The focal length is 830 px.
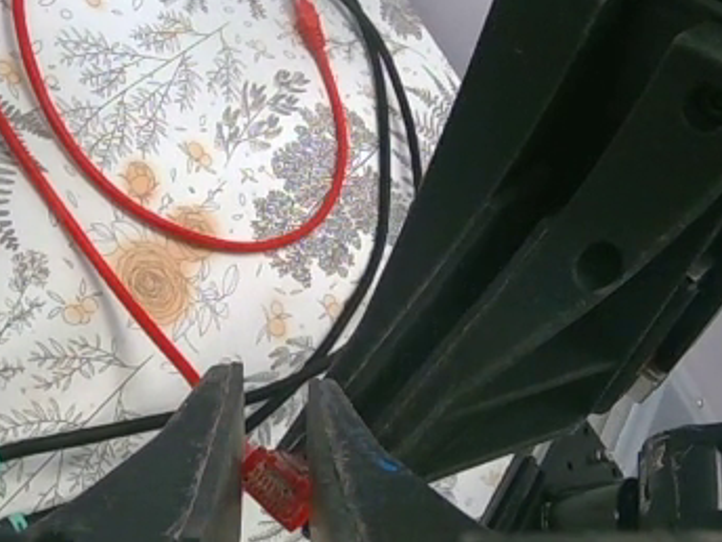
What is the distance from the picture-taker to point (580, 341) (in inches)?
6.93

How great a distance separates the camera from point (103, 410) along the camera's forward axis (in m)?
0.356

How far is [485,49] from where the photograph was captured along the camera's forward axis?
0.545 feet

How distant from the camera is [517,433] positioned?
19.0 cm

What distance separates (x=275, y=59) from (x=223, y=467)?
456mm

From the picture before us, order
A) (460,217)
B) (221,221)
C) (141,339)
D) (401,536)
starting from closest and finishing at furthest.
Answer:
1. (401,536)
2. (460,217)
3. (141,339)
4. (221,221)

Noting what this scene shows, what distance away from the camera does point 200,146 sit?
0.454 meters

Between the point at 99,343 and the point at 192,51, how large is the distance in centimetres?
19.6

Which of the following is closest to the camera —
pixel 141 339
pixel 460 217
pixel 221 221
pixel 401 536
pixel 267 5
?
pixel 401 536

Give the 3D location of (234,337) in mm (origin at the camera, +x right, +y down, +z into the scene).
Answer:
(-66, 34, 423)

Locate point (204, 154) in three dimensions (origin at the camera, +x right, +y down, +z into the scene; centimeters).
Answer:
(-8.7, -6.5, 45.4)

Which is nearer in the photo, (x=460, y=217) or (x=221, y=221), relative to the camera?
(x=460, y=217)

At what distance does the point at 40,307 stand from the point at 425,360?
0.771 feet

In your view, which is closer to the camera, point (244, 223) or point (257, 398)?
point (257, 398)

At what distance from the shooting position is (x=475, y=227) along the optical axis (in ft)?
0.557

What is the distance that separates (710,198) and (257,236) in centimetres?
33.4

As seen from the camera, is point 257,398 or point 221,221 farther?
point 221,221

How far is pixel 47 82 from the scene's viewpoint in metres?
0.396

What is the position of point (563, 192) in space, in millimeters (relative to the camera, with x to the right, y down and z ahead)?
(42, -16, 177)

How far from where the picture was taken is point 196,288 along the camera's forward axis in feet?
1.365

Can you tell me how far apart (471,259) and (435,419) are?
1.33 inches

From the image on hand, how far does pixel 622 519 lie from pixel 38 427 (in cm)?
34.1

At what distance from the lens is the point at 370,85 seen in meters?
0.588
